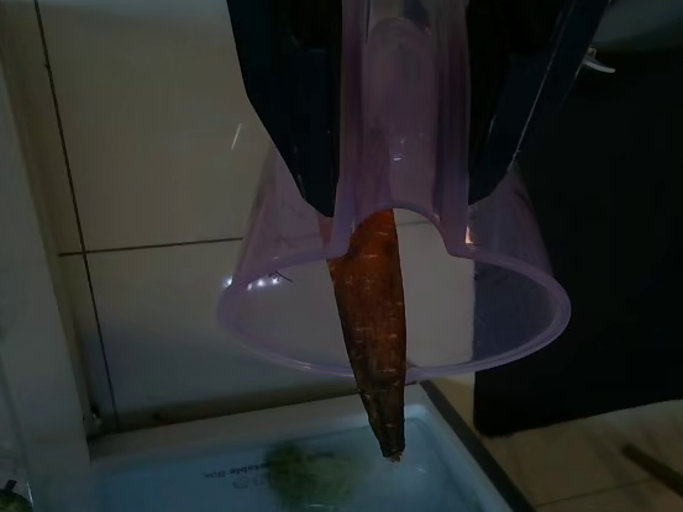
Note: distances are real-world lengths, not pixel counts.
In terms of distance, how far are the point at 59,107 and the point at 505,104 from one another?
2.090 ft

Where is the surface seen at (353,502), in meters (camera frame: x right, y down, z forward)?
(0.014, 0.276, 0.546)

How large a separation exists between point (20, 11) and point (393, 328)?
2.051ft

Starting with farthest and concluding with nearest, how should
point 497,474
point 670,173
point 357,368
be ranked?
1. point 670,173
2. point 497,474
3. point 357,368

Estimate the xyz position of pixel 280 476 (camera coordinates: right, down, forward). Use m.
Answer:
(-0.074, 0.270, 0.598)

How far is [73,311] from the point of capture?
66.4 centimetres

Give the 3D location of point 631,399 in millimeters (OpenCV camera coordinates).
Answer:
(557, 275, 927)

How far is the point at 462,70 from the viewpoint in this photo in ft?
0.27

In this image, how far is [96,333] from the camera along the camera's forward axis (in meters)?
0.69

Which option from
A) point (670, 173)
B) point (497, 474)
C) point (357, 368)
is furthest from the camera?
point (670, 173)

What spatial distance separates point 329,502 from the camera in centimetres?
54.8

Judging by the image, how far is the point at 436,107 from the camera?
87mm

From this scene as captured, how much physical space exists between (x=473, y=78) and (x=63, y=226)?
25.79 inches

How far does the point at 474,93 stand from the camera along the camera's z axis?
0.258ft

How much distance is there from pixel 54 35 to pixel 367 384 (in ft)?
2.01

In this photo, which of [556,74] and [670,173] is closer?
[556,74]

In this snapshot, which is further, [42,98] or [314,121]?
[42,98]

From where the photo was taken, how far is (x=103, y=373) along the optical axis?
708mm

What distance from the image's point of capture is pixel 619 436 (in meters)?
0.95

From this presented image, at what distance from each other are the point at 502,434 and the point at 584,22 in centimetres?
92.8

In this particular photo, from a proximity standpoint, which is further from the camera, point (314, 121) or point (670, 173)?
point (670, 173)

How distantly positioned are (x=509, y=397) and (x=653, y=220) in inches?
15.67

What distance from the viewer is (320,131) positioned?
0.08 meters
